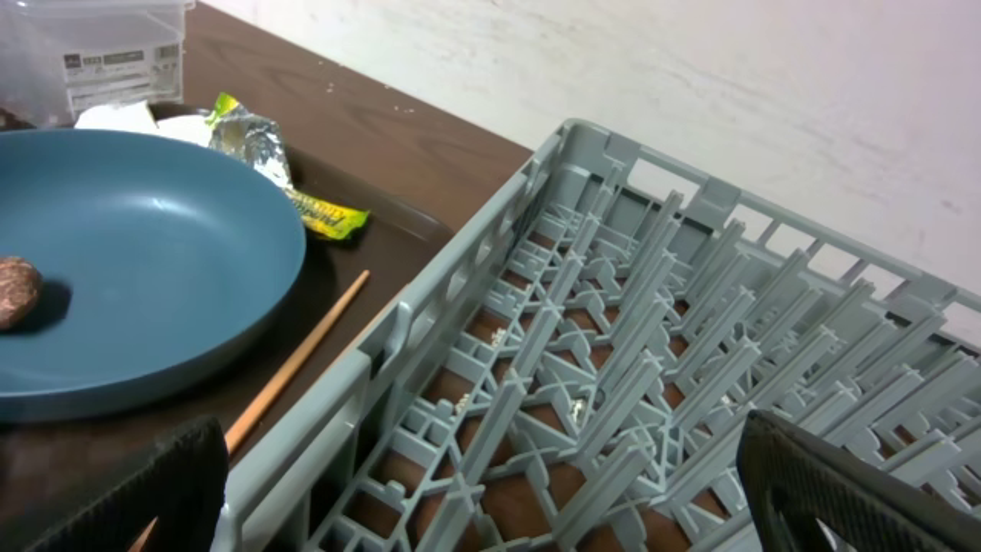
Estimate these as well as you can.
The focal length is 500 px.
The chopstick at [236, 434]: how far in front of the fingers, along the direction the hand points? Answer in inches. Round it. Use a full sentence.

Counting only the direction the gripper points, the chopstick at [236, 434] is ahead of the jaw tips by 4 in.

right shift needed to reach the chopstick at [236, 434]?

No

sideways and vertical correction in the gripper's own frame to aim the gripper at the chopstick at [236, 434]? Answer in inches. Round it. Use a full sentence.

The sideways and vertical offset from the gripper's axis to the chopstick at [236, 434] is 5 in left and 4 in down.

